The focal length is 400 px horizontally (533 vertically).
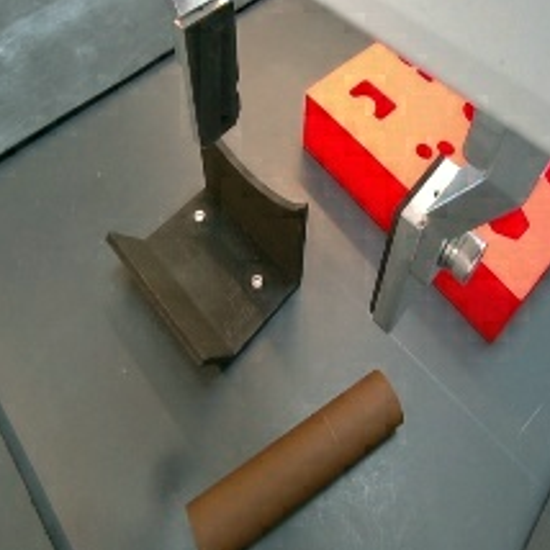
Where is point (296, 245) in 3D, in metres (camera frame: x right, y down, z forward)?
(0.017, -0.017, 0.310)

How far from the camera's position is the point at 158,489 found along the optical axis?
0.890 ft

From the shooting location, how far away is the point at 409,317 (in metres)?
0.332

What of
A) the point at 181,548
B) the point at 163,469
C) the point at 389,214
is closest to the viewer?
the point at 181,548

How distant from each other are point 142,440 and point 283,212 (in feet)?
0.529

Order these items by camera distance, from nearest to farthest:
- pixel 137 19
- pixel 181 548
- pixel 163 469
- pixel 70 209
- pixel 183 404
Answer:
pixel 181 548 → pixel 163 469 → pixel 183 404 → pixel 70 209 → pixel 137 19

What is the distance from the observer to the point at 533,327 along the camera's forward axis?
1.078 feet

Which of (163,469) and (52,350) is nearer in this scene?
(163,469)

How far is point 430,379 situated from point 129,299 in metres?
0.248

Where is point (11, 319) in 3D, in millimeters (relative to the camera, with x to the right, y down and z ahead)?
(-216, 28, 326)

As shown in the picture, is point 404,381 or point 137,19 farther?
point 137,19

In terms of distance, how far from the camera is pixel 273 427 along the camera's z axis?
11.45 inches

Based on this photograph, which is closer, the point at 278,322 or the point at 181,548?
the point at 181,548

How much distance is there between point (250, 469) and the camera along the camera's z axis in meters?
0.258

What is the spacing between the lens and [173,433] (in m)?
0.288

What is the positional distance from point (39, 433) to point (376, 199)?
30.5 cm

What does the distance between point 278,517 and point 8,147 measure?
0.380 metres

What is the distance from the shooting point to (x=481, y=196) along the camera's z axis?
93 millimetres

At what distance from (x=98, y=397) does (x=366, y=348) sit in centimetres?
20.7

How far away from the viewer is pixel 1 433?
0.286 meters

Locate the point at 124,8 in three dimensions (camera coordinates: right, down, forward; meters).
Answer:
(-0.173, -0.230, 0.459)

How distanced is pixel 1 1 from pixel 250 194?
31.1 cm

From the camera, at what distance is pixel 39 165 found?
405mm
